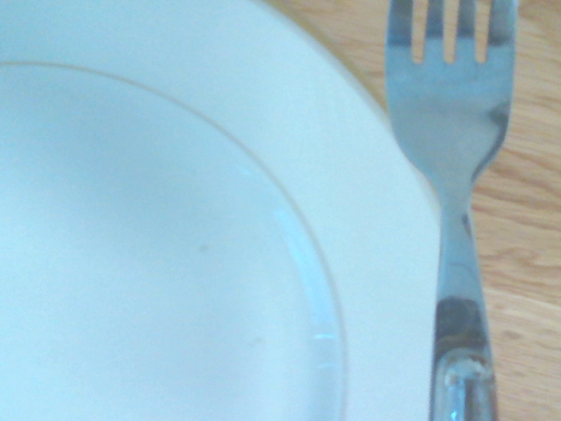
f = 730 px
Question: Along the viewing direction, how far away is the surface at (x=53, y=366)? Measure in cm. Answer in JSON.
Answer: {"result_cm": 20.9}

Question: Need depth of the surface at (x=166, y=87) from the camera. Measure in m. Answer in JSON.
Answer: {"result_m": 0.220}

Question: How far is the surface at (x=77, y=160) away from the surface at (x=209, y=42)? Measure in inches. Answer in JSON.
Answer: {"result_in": 2.1}

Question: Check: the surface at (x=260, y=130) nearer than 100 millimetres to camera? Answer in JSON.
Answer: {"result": false}

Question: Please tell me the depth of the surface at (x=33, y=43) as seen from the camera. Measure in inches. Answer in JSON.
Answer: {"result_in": 8.3}

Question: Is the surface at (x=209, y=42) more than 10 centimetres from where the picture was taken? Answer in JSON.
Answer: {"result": true}

